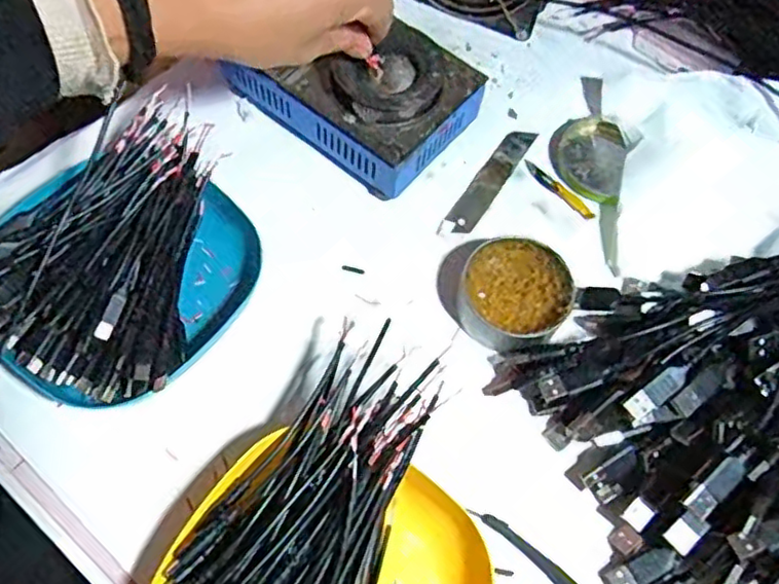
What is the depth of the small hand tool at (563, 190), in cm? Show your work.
Opposite edges: (525, 163), (594, 217)
Physical span across the view ≈ 5.8 cm
Span in the image = √((594 - 525)² + (217 - 163)²) = 88 px
Focal length ≈ 660 px
Depth = focal length × physical span / span in the image = 660 × 5.8 / 88 = 43.5 cm
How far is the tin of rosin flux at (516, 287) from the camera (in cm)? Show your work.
Opposite edges: (456, 294), (575, 294)
Physical span across the view ≈ 6.9 cm
Span in the image = 575 - 456 = 119 px
Depth = focal length × physical span / span in the image = 660 × 6.9 / 119 = 38.3 cm
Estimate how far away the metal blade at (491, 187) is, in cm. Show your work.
Opposite edges: (526, 132), (451, 233)
Physical span across the view ≈ 8.3 cm
Span in the image = √((526 - 451)² + (233 - 132)²) = 126 px
Depth = focal length × physical span / span in the image = 660 × 8.3 / 126 = 43.5 cm
